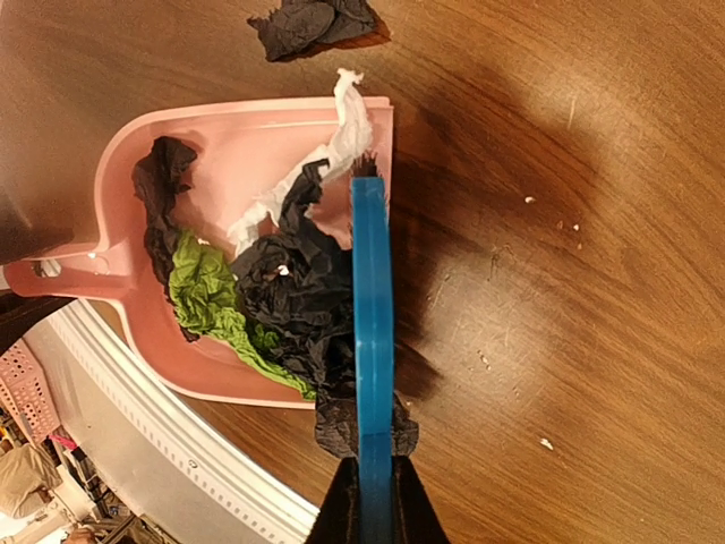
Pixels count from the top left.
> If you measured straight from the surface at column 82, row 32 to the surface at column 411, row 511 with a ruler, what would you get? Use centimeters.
36.2
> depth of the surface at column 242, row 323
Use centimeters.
16.2
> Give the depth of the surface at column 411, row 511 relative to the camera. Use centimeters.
6.6
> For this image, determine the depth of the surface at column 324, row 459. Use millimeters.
239
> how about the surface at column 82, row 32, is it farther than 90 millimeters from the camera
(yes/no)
Yes.
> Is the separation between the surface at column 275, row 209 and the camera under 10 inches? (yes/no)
Yes.
